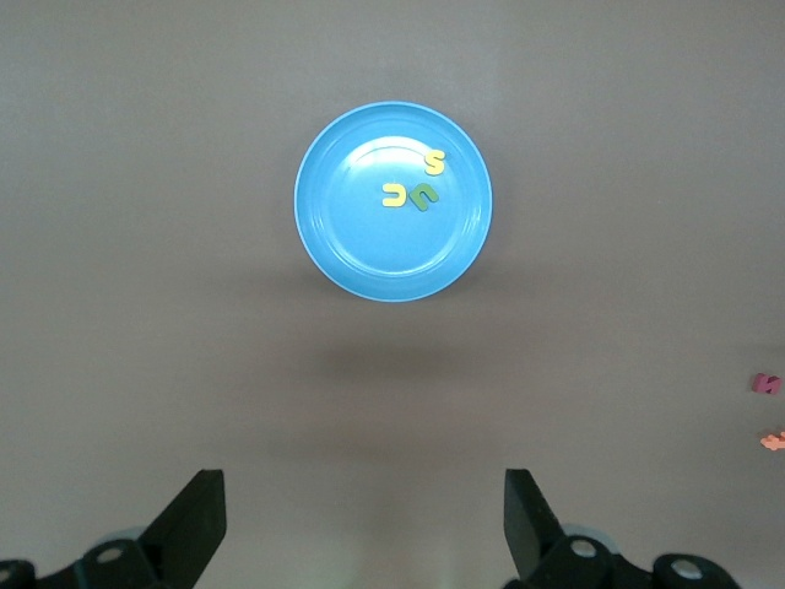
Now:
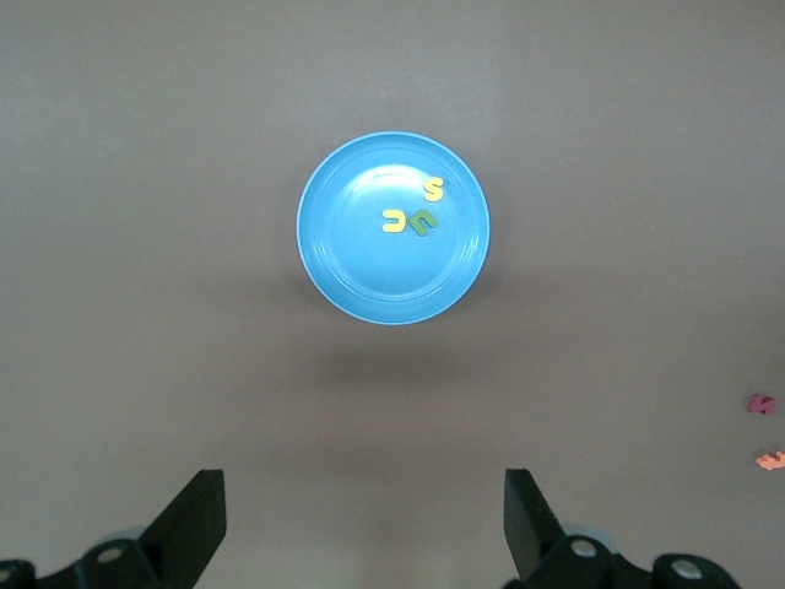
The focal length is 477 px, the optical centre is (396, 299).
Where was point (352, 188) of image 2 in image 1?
[351, 161]
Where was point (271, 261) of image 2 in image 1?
[268, 237]
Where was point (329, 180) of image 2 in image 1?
[327, 153]
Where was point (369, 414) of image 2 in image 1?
[369, 393]
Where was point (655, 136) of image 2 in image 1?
[663, 108]
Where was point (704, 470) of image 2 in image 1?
[708, 451]
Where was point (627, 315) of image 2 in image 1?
[632, 293]
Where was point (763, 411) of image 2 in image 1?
[769, 391]
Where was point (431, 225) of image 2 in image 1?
[432, 199]
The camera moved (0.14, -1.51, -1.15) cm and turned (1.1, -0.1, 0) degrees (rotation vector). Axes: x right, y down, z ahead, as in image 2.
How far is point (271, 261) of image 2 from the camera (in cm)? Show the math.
Same point in image 1: (268, 237)
Lens distortion: small
Without the rotation = (268, 237) rotated by (-1.1, 0.1, 0) degrees = (269, 246)
Parallax in y = 246 - 261 = -15 px
Pixels from centre = 246 - 299 = -53 px
Depth = (focal length * move down - pixels from centre * move ahead) / parallax = (477 * (-1.51) - (-53) * (-1.15)) / (-15) = (-720.27 - 60.95) / (-15) = -781.22 / (-15) = 52.1 cm
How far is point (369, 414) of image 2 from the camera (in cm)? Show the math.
Same point in image 1: (369, 393)
Lens distortion: small
Without the rotation = (369, 393) rotated by (-1.1, 0.1, 0) degrees = (370, 403)
Parallax in y = 403 - 414 = -11 px
Pixels from centre = 403 - 299 = 104 px
Depth = (focal length * move down - pixels from centre * move ahead) / parallax = (477 * (-1.51) - 104 * (-1.15)) / (-11) = (-720.27 - (-119.6)) / (-11) = -600.67 / (-11) = 54.6 cm
